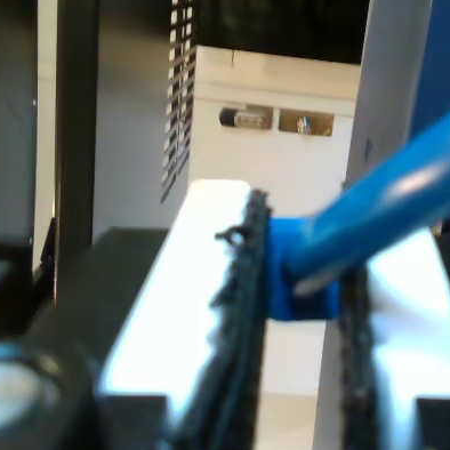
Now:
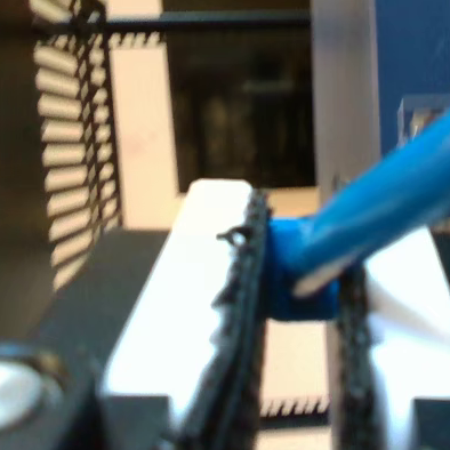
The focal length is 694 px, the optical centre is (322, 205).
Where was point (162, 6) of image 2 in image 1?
out of view
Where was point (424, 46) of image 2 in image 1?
[432, 124]
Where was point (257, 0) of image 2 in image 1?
out of view
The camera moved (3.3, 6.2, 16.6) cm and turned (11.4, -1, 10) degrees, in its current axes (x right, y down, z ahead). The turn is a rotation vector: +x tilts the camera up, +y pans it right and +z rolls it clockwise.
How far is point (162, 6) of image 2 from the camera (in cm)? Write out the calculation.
Match in image 1: out of view, so can't triangulate
Depth ≈ 254.0 cm
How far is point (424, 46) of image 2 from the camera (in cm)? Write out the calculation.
Match in image 1: (432, 124)
Lens distortion: small
With the camera's turn undone = (432, 124) rotated by (-11.4, 1, -10) degrees = (440, 243)
Shift in y = 243 - 46 = 197 px
Pixels from centre = 243 - 205 = 38 px
Depth = (focal length * move down - pixels from centre * move ahead) / shift = (694 * 6.2 - 38 * 16.6) / 197 = (4302.8 - 630.8) / 197 = 3672 / 197 = 18.6 cm
